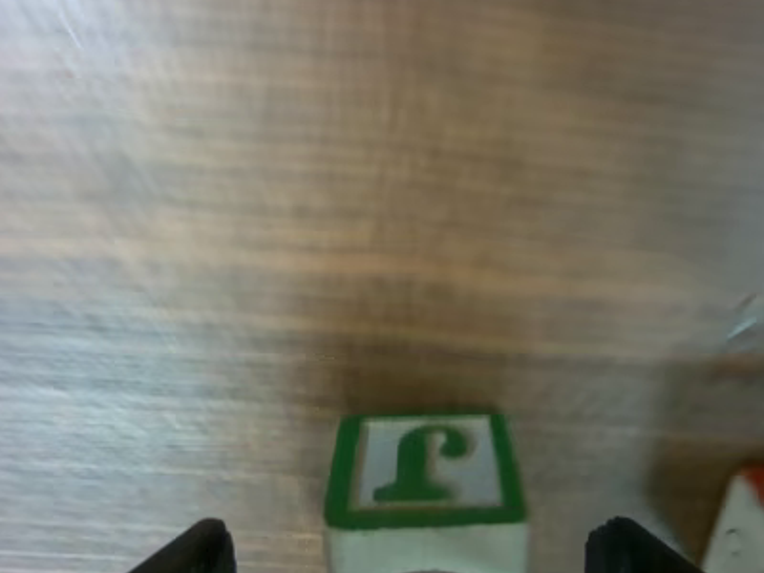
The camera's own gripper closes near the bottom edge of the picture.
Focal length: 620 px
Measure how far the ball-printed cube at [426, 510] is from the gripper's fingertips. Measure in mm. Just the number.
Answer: 10
